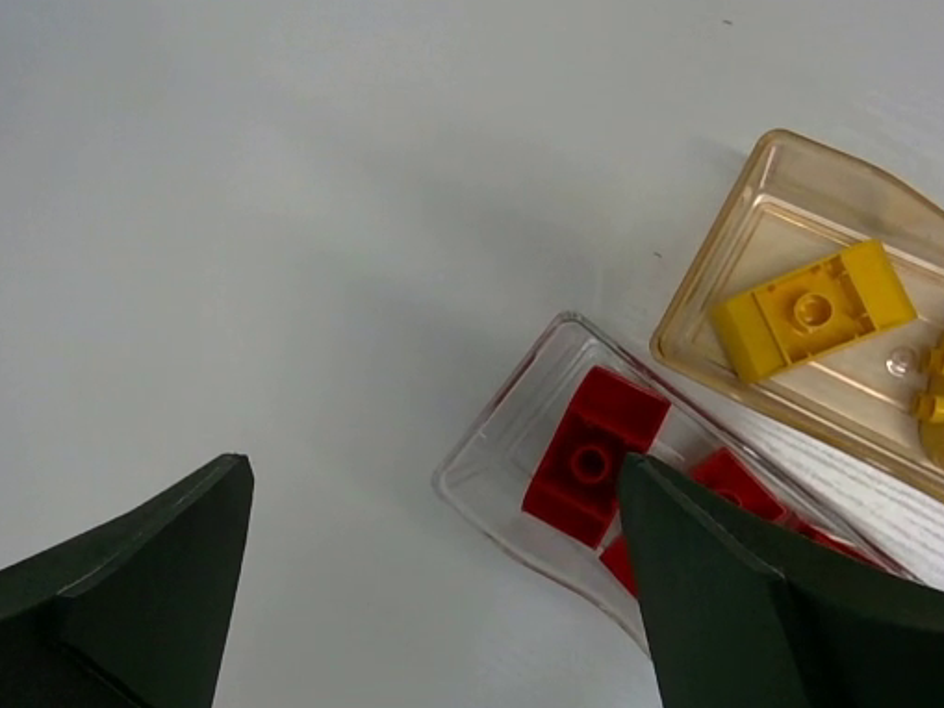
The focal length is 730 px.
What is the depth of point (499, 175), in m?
0.312
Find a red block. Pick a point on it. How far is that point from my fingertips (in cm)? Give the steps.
Where the fingertips would meet: pixel (433, 473), depth ≈ 14.9 cm
Red block: pixel (612, 417), depth ≈ 25.6 cm
Ahead = object depth − fingertip depth = 25.6 − 14.9 = 10.7 cm
Right of the fingertips ≈ 6.1 cm
Down from the fingertips ≈ -0.4 cm
Distance = √(ahead² + right² + down²) = √(10.7² + 6.1² + (-0.4)²) = 12.3 cm
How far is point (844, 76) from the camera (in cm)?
27.0
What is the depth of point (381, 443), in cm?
33.0
